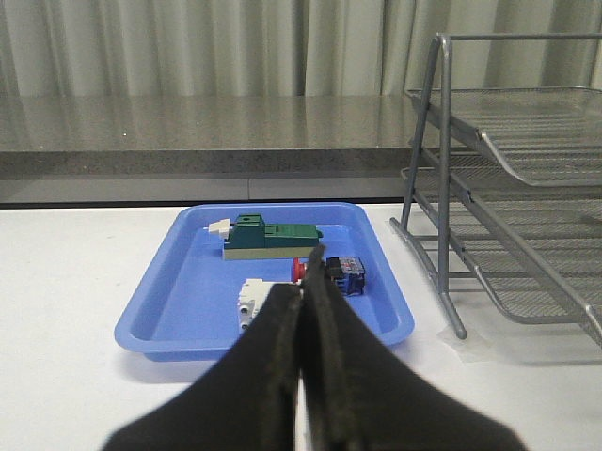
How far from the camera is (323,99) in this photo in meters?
1.227

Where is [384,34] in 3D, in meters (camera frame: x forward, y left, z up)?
(1.242, -0.221, 0.457)

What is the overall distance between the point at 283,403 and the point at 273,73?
1264 millimetres

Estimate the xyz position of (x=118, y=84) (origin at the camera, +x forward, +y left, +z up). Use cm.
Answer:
(129.3, 51.1, 33.6)

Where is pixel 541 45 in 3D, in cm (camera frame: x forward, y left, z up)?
(124.6, -64.2, 42.7)

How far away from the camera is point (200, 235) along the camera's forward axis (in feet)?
2.101

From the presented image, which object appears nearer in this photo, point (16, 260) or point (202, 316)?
point (202, 316)

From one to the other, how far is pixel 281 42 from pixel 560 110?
2.507ft

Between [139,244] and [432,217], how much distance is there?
1.246 ft

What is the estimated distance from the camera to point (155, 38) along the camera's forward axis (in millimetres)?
1257

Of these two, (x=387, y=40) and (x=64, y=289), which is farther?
(x=387, y=40)

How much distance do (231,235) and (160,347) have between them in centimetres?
20.3

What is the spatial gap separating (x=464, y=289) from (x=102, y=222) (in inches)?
20.14

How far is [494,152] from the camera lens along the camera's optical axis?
0.381m

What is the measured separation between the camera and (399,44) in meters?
1.233

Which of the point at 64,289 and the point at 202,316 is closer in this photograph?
the point at 202,316

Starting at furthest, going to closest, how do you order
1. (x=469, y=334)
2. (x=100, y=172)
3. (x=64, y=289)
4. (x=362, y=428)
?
(x=100, y=172) → (x=64, y=289) → (x=469, y=334) → (x=362, y=428)

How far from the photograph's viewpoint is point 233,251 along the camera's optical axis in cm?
56.9

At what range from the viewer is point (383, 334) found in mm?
391

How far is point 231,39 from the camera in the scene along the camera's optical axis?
1227mm

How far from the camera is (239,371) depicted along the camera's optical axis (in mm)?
78

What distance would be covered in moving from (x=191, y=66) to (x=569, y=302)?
1144 millimetres

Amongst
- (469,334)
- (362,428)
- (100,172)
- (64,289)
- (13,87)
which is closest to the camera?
(362,428)
